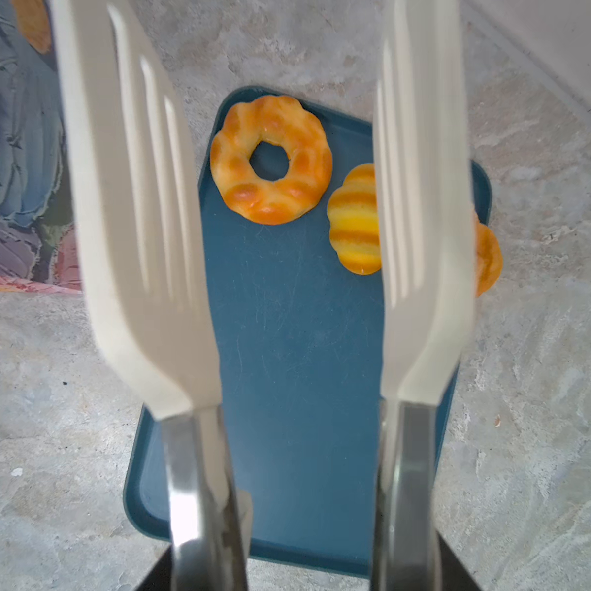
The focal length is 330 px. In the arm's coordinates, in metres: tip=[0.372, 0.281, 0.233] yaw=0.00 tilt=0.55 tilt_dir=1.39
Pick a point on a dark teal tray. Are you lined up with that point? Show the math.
Dark teal tray: pixel (296, 312)
Going straight down, the gripper lands at: (271, 396)
Gap right in the image ~ 0.021 m
Gap up in the image ~ 0.070 m
Image right, in the arm's axes = (cos(yaw), sin(yaw)) = (cos(0.00), sin(0.00)) = (1.000, 0.000)
Image up, in the arm's axes = (-sin(yaw), cos(yaw)) = (0.000, 1.000)
Move = gap right * image right + gap up * image up = 0.021 * (1.000, 0.000) + 0.070 * (0.000, 1.000) = (0.021, 0.070) m
Goal = tip + move = (0.372, 0.281) + (0.021, 0.070) = (0.393, 0.351) m
Distance to move = sqrt(0.021**2 + 0.070**2) = 0.073 m
Lined up (within 0.02 m)? 0.073 >= 0.02, so no
